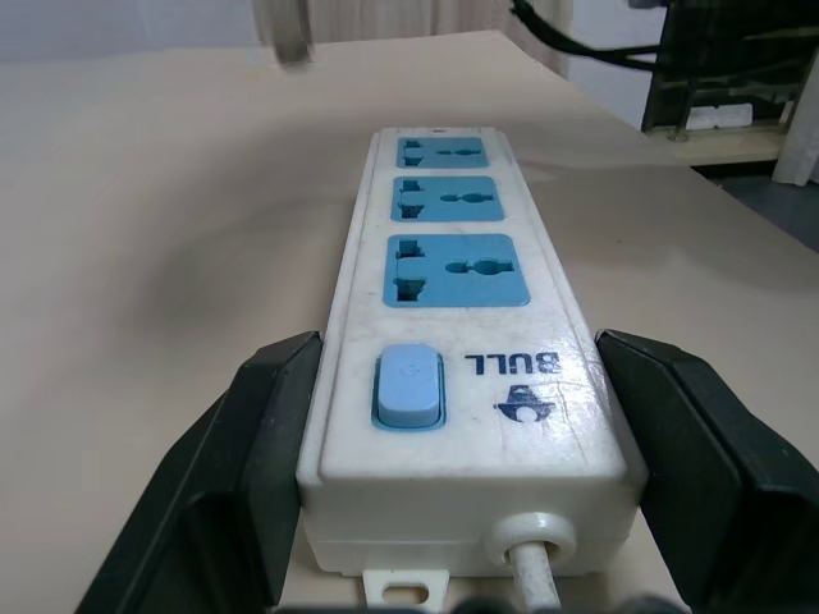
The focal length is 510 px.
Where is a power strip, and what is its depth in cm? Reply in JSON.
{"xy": [470, 372], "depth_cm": 9.2}
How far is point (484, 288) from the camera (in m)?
0.114
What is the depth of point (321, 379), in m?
0.094
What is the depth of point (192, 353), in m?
0.149
